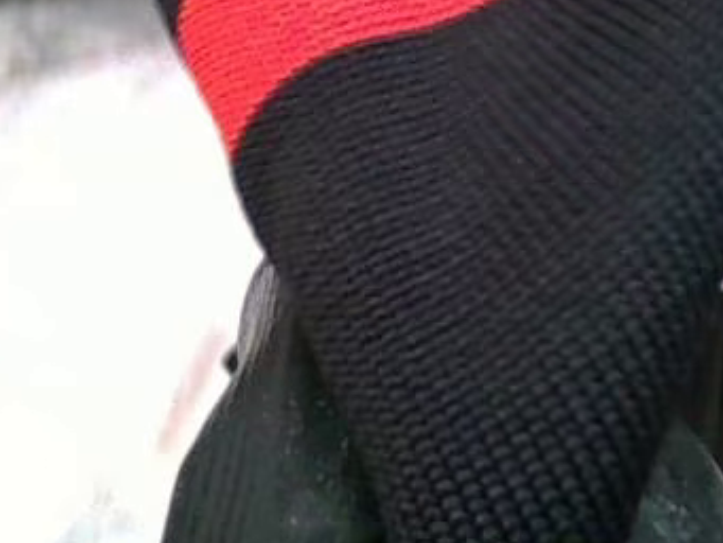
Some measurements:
Q1. what is distance of the spot at pixel (280, 412) to the camera
Roughly is fine.
A1. 64 mm

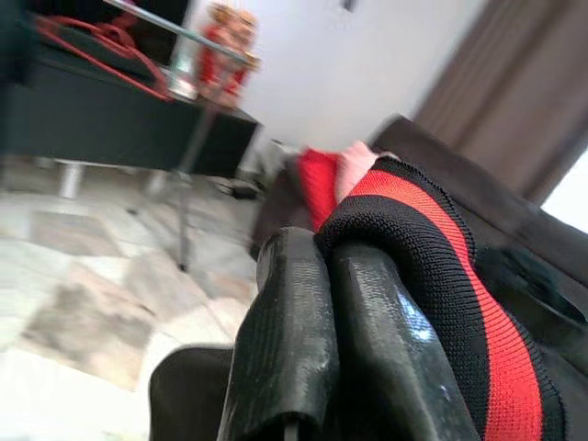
Q2. what is distance of the spot at pixel (148, 341) to the camera
Roughly is fine.
A2. 1098 mm

